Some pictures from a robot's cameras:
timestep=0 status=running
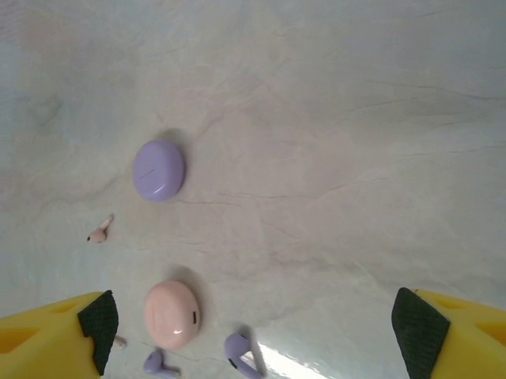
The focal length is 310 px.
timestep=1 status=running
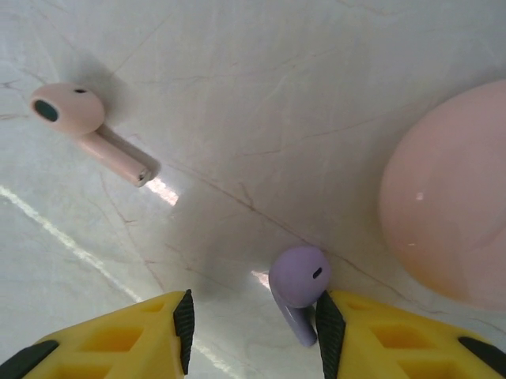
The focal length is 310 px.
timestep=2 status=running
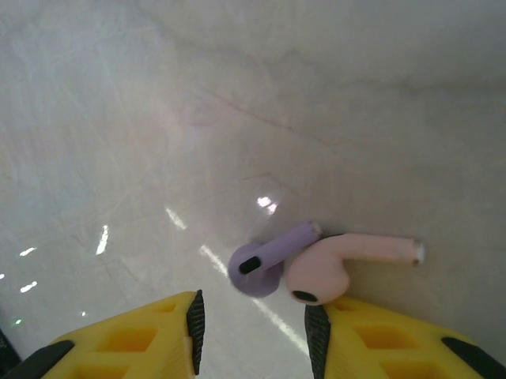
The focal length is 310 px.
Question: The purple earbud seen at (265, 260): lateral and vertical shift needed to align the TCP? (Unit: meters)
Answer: right 0.003 m and up 0.017 m

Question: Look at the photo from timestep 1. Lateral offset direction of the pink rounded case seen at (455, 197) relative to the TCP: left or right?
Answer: right

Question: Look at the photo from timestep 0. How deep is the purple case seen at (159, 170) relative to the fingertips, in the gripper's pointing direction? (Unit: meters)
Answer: 0.148 m

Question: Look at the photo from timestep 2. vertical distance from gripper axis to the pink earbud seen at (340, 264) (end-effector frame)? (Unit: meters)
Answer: up 0.021 m

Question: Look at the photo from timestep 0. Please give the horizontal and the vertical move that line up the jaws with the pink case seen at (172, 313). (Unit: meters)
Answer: left 0.056 m and down 0.103 m

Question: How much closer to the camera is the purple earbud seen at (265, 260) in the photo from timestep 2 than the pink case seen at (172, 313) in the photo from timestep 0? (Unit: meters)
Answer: 0.134 m

